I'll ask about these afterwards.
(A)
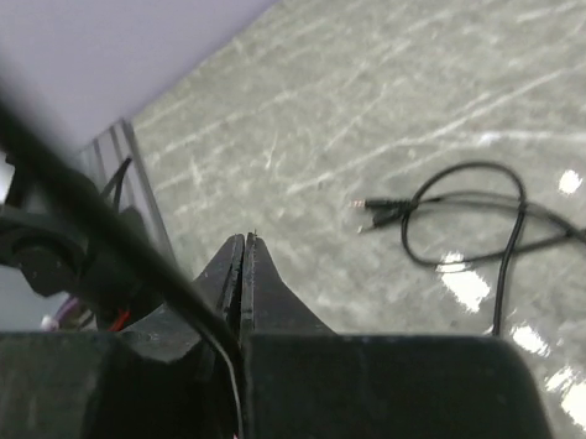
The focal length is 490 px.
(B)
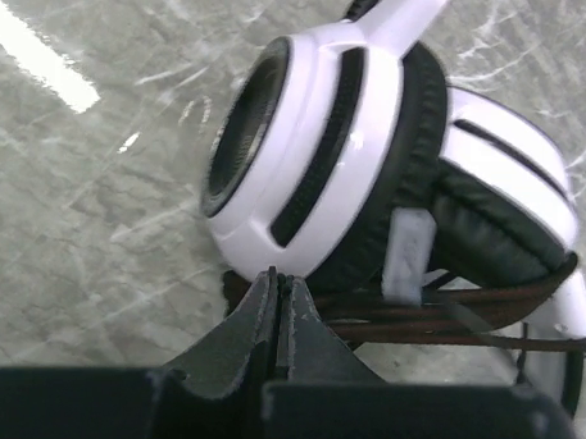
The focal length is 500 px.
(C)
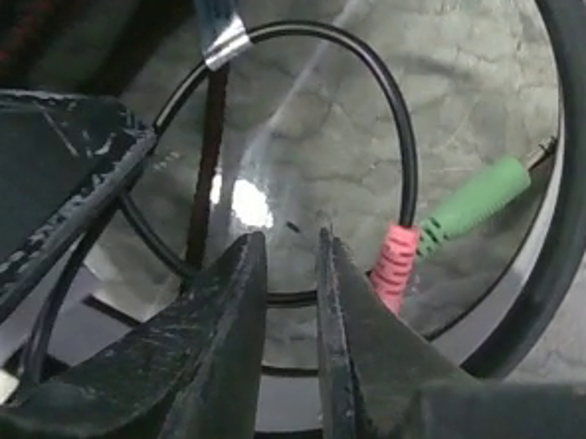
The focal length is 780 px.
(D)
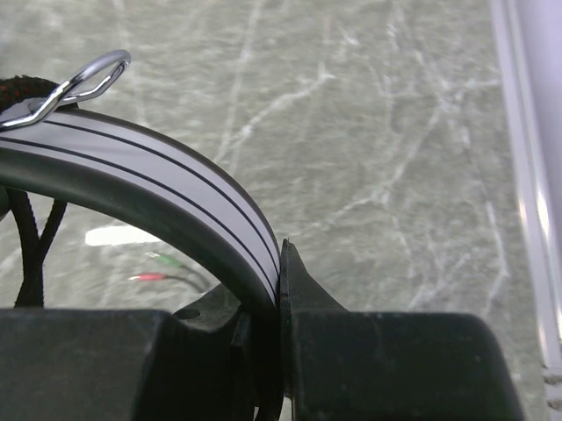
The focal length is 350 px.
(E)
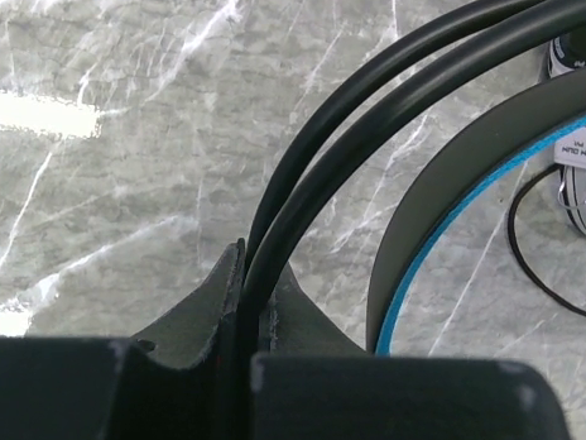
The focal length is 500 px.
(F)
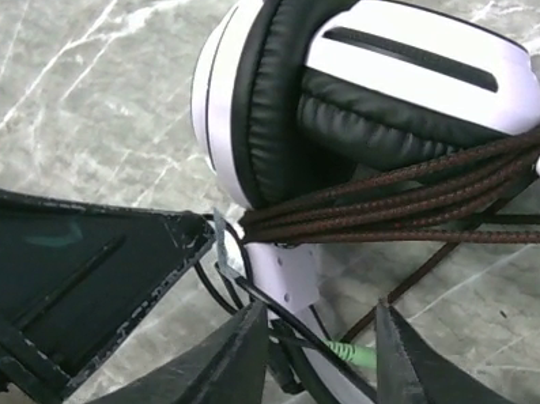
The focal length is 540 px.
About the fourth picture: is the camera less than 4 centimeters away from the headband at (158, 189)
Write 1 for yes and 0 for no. 0
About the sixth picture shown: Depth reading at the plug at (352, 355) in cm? 24.7
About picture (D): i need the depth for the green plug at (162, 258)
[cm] 47.4
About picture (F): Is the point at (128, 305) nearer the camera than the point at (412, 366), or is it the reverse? point at (412, 366)
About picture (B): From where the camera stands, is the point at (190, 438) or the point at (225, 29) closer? point at (190, 438)
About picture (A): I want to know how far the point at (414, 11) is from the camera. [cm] 48.8
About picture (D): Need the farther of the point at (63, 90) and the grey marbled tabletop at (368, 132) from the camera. grey marbled tabletop at (368, 132)
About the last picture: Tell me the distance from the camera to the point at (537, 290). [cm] 22.1
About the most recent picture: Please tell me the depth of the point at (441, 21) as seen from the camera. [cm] 17.5
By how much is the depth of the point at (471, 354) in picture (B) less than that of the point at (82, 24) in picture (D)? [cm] 24.2
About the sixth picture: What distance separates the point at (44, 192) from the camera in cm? 39.2
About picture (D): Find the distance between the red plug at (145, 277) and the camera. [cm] 47.1
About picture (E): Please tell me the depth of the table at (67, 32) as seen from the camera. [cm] 26.2
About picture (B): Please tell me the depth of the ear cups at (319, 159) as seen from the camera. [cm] 14.5
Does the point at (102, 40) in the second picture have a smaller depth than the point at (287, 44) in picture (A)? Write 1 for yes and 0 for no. 1
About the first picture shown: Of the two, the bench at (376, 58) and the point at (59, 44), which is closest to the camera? bench at (376, 58)
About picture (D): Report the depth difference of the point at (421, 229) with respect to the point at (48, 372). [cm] 43.7
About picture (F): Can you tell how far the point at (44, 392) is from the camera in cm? 15.0
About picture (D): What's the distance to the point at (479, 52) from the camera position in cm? 50.1
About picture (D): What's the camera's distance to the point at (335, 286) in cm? 46.1
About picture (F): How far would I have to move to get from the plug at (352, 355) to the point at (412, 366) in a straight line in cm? 16.3
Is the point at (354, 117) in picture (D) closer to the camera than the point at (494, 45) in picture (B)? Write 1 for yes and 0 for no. 0
